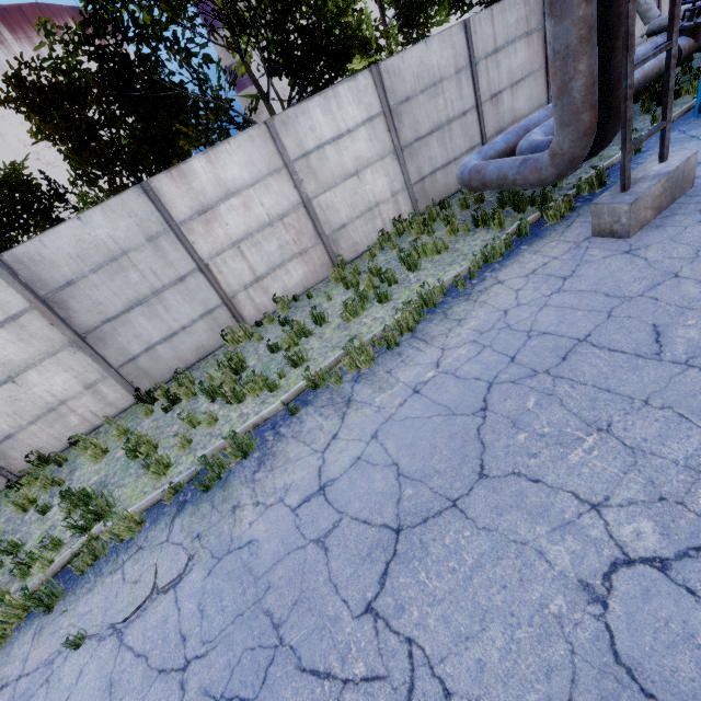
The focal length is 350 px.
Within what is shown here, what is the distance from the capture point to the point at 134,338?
773cm

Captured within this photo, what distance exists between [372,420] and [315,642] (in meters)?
2.40

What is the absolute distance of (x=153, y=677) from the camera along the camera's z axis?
3.29 m

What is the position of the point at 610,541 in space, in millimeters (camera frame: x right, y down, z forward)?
(2003, 1472, 2699)

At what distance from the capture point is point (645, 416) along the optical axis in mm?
3309

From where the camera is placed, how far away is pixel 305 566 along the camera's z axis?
353cm

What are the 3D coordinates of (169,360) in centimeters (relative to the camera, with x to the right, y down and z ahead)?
(-426, 24, 823)

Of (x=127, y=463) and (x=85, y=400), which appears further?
(x=85, y=400)

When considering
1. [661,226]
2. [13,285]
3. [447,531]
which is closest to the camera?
[447,531]

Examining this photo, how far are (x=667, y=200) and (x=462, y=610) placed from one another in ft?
22.1

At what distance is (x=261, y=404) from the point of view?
6070mm

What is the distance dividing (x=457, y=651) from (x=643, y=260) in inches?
213

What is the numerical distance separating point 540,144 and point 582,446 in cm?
623

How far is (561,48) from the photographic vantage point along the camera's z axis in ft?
15.9

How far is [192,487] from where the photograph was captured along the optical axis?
5.13 m

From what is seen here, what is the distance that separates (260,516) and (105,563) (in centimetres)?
232

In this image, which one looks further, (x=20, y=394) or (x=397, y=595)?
(x=20, y=394)

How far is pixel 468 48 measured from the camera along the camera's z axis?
904cm

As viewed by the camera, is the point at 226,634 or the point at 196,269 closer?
the point at 226,634

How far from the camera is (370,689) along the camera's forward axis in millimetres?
2602

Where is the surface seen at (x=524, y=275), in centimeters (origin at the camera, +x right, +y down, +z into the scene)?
(291, -126, 587)

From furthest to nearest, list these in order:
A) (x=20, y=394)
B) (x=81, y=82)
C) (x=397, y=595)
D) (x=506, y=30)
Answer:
(x=506, y=30)
(x=81, y=82)
(x=20, y=394)
(x=397, y=595)

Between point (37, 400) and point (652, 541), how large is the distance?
981 cm
